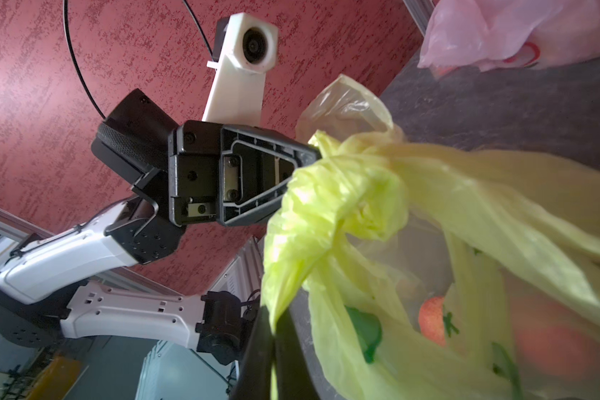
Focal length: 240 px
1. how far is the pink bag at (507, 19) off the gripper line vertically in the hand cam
12.3cm up
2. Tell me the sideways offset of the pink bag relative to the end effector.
28.6cm right
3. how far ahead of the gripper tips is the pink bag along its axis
28.2cm
